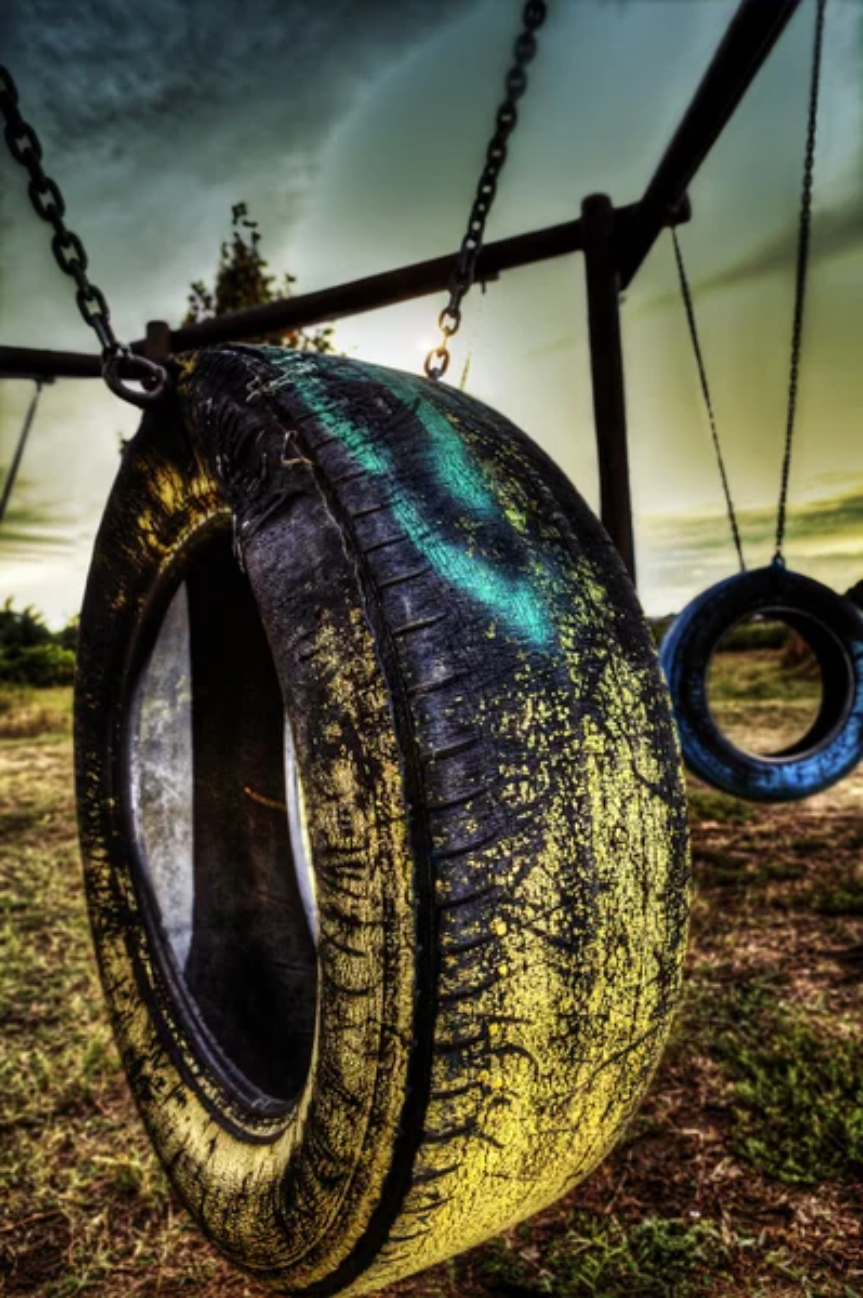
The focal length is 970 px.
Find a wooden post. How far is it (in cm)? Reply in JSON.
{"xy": [608, 373], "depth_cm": 319.7}
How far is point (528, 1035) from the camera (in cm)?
149.7
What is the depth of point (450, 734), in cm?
147.4
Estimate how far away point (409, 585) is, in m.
1.528
